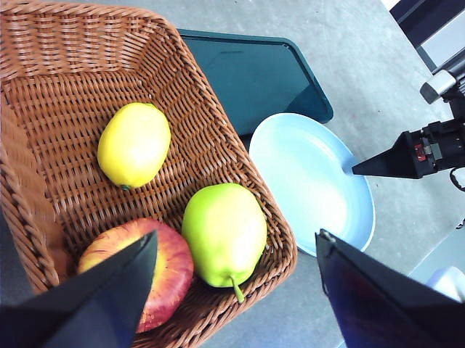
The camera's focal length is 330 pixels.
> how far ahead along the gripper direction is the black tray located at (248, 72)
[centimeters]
Ignoring sideways offset, the black tray located at (248, 72) is ahead of the fingertips along the approach axis by 38.5cm.
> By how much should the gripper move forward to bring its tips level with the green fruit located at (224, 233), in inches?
The forward distance from the fingertips along the tool axis to the green fruit located at (224, 233) is 4.3in.
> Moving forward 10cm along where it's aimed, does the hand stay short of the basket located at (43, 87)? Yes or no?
yes
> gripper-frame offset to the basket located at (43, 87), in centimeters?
Using the gripper's own axes, the move from the fingertips to the basket located at (43, 87) is 17.7cm to the left, 4.0cm up and 20.5cm forward.
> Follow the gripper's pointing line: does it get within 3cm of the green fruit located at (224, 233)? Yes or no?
no
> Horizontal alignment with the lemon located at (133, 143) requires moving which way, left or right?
With respect to the fingers, the lemon located at (133, 143) is located on the left.
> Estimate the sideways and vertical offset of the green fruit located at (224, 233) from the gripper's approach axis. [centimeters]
To line the gripper up with the green fruit located at (224, 233) in its own frame, it should move 1.1cm to the left and 5.5cm down.
